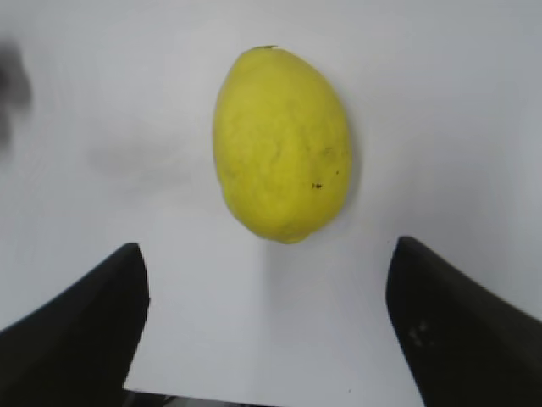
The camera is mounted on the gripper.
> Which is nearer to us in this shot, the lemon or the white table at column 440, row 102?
Comparing the lemon with the white table, the nearer to the camera is the lemon.
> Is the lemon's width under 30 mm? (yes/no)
no
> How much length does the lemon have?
The length of the lemon is about 82 mm.
